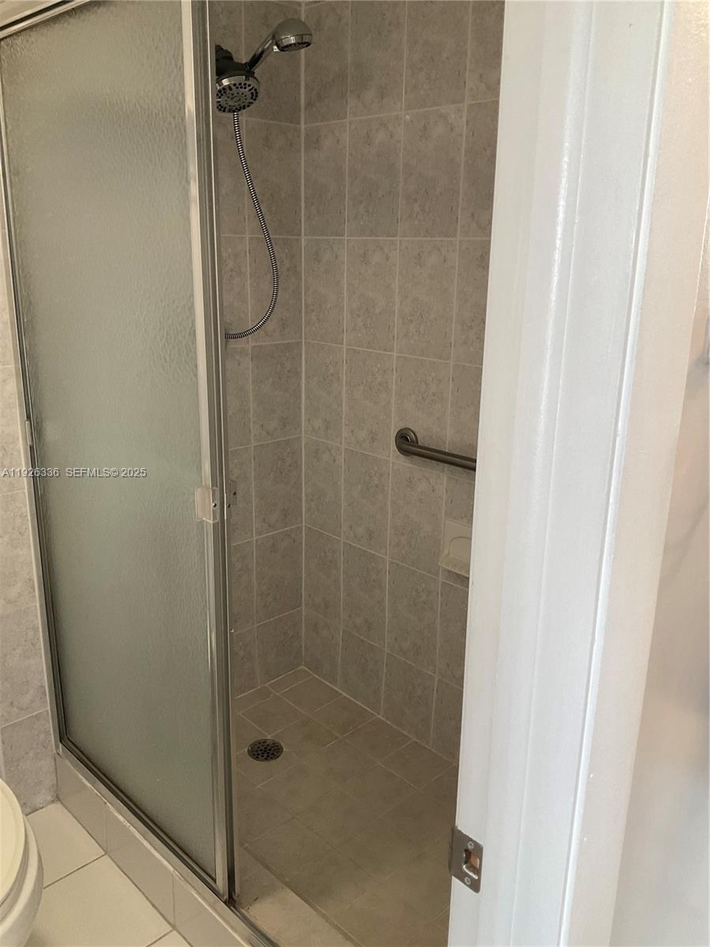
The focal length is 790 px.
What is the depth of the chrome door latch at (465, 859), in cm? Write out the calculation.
Edges: (453, 827), (478, 892)
True size ≈ 6.6 cm
Size in pixels = √((478 − 453)² + (892 − 827)²) = 70 px
Distance from the camera = focal length × true size / size in pixels = 790 × 6.6 / 70 = 74.5 cm
